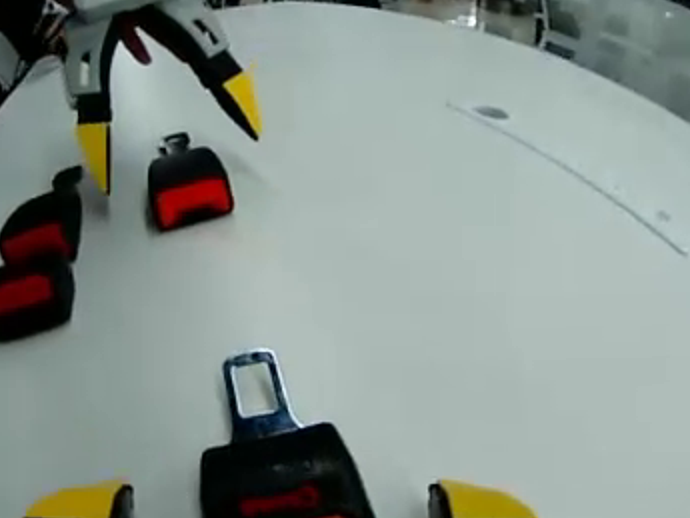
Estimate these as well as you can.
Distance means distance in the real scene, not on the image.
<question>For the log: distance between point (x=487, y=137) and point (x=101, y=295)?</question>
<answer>about 34.3 cm</answer>
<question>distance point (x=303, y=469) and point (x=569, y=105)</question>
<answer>about 59.5 cm</answer>
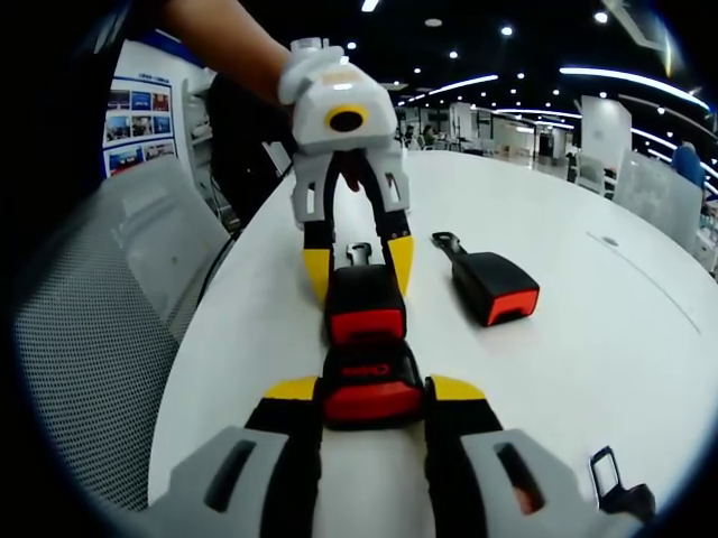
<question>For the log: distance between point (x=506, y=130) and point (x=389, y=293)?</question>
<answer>about 669.7 cm</answer>
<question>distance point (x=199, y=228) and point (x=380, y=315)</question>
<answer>about 30.3 cm</answer>
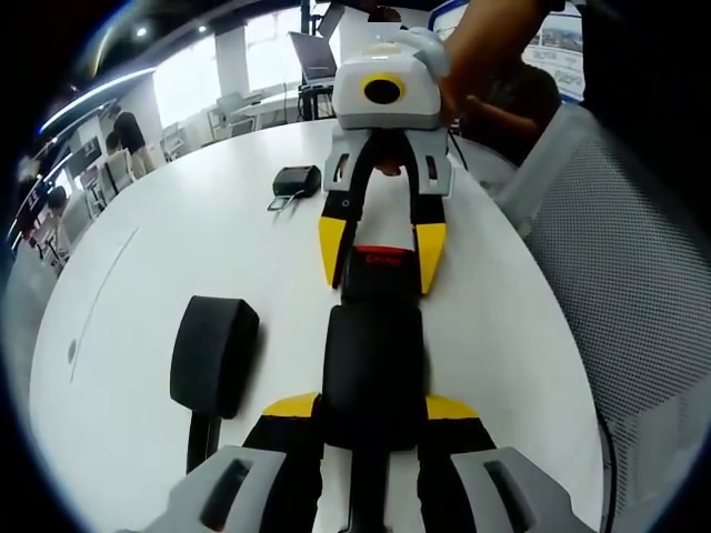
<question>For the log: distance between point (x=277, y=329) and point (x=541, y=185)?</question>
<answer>about 31.1 cm</answer>
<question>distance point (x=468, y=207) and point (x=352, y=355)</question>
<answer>about 21.8 cm</answer>
